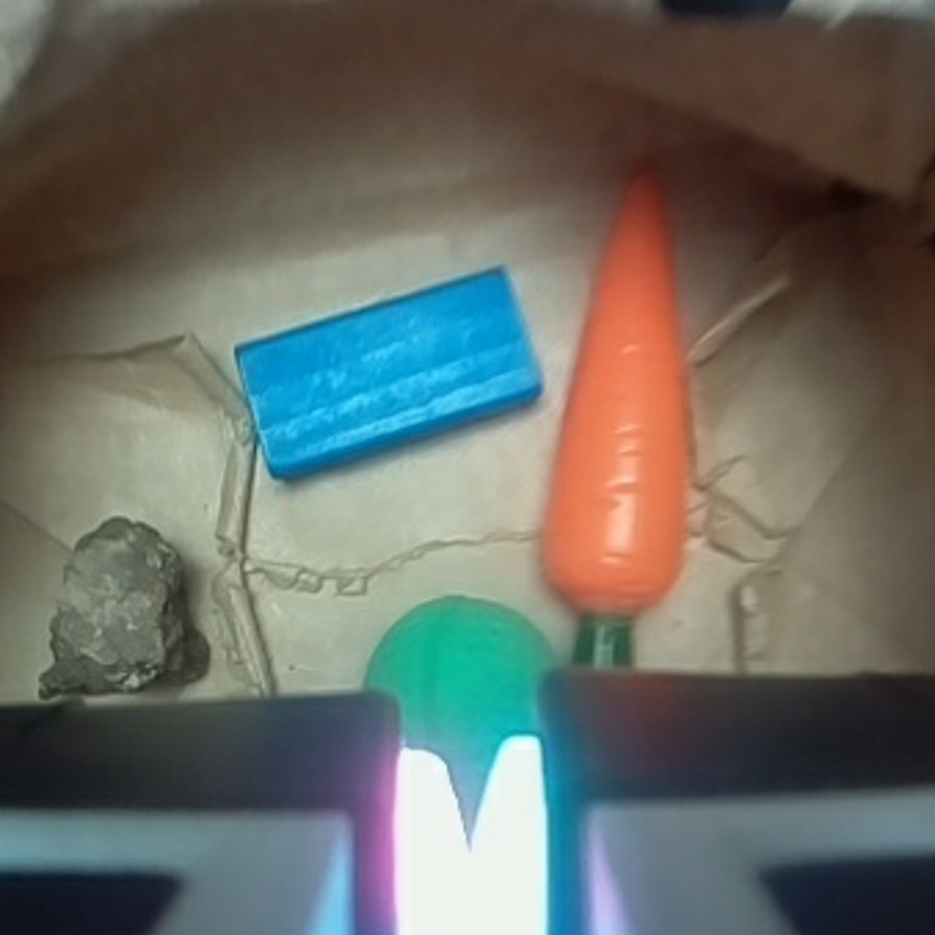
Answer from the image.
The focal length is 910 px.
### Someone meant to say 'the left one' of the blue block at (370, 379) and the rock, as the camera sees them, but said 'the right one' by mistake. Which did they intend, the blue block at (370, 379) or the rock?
the rock

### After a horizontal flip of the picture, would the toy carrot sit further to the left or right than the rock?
left

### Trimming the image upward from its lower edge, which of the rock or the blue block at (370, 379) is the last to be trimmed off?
the blue block

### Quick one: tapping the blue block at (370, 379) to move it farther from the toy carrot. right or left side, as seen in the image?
right

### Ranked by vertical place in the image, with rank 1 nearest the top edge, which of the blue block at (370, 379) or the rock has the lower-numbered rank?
the blue block

